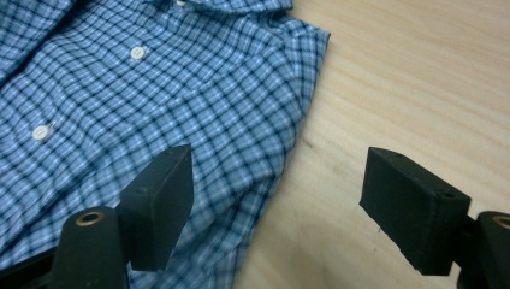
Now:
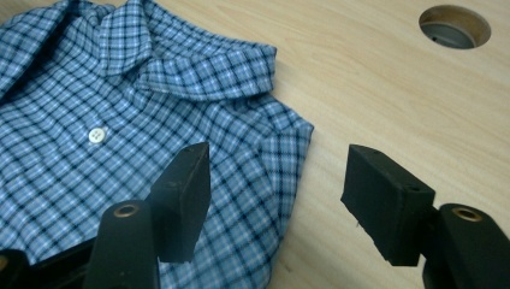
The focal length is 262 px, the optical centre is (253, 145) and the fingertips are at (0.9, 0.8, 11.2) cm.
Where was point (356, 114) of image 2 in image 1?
[369, 28]
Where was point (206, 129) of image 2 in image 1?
[234, 41]
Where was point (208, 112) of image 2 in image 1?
[236, 26]
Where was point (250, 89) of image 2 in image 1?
[273, 4]
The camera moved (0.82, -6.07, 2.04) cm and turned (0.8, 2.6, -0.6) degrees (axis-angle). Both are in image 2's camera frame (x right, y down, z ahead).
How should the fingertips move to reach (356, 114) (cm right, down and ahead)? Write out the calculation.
Same point in image 1: (369, 28)
Lens distortion: small
Without the rotation = (369, 28) rotated by (-0.8, -2.6, 0.6) degrees = (356, 36)
Shift in y = 36 - 114 = -78 px
Pixels from centre = 36 - 145 = -109 px
Depth = (focal length × move down - pixels from centre × move ahead) / shift = (262 × (-6.07) - (-109) × 2.04) / (-78) = (-1590.34 - (-222.36)) / (-78) = -1367.98 / (-78) = 17.5 cm
Right of the camera = (x - centre x) × depth / focal length = (356 - 253) × 17.5 / 262 = 6.9 cm
Down from the camera = (y - centre y) × depth / focal length = (114 - 145) × 17.5 / 262 = -2.1 cm
Offset = (right, down, depth) - fingertips = (6.9, -2.1, 17.5) - (0.9, 0.8, 11.2) = (6.0, -2.9, 6.3) cm
Between the fingers? no
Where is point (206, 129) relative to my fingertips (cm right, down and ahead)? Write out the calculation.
Same point in image 1: (234, 41)
Lens distortion: small
Without the rotation = (234, 41) rotated by (-0.8, -2.6, 0.6) degrees = (223, 45)
Shift in y = 45 - 129 = -84 px
Pixels from centre = 45 - 145 = -100 px
Depth = (focal length × move down - pixels from centre × move ahead) / shift = (262 × (-6.07) - (-100) × 2.04) / (-84) = (-1590.34 - (-204)) / (-84) = -1386.34 / (-84) = 16.5 cm
Right of the camera = (x - centre x) × depth / focal length = (206 - 253) × 16.5 / 262 = -3.0 cm
Down from the camera = (y - centre y) × depth / focal length = (129 - 145) × 16.5 / 262 = -1.0 cm
Offset = (right, down, depth) - fingertips = (-3.0, -1.0, 16.5) - (0.9, 0.8, 11.2) = (-3.9, -1.8, 5.3) cm
Between the fingers? no
